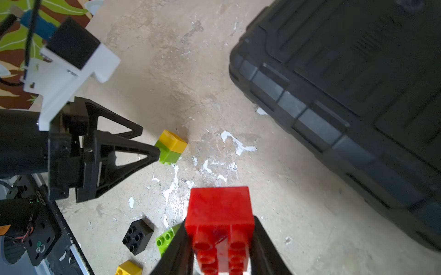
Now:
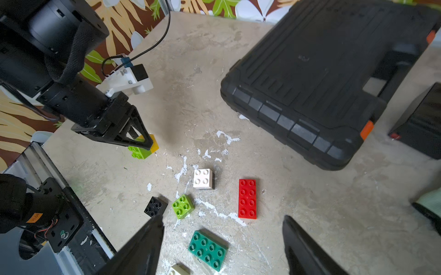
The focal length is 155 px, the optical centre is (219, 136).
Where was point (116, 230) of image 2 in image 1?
[96, 251]
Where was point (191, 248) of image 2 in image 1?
out of view
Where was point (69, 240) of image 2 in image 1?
[46, 253]
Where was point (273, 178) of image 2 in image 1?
[305, 221]
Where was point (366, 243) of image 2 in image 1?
out of view
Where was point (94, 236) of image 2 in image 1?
[72, 253]
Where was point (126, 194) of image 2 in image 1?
[105, 207]
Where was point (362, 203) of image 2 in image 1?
out of view
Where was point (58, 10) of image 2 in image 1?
moved
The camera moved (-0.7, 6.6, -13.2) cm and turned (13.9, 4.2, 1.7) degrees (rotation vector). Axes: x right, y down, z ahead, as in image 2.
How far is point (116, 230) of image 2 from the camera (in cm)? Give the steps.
Match in image 1: (96, 251)
Lens distortion: small, but non-square pixels can throw off triangulation
Depth ≈ 33.6 cm
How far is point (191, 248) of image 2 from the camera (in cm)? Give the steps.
Match in image 1: out of view, so can't triangulate
Depth ≈ 27.0 cm
